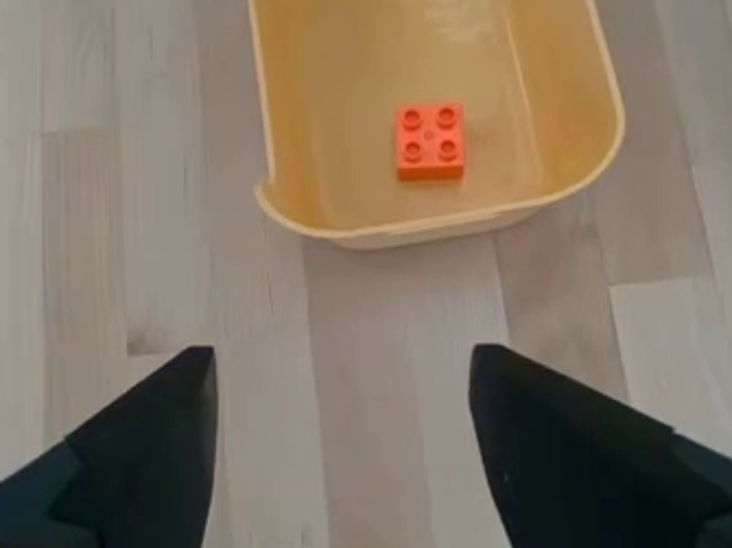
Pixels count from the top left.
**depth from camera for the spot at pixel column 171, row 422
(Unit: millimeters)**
75 mm

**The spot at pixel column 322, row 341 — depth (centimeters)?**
35.0 cm

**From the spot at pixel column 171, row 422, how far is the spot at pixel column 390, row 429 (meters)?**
0.274 m

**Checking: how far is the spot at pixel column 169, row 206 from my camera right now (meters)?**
0.370 m

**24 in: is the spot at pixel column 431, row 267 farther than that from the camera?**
No

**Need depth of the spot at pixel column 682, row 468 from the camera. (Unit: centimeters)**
7.0 cm

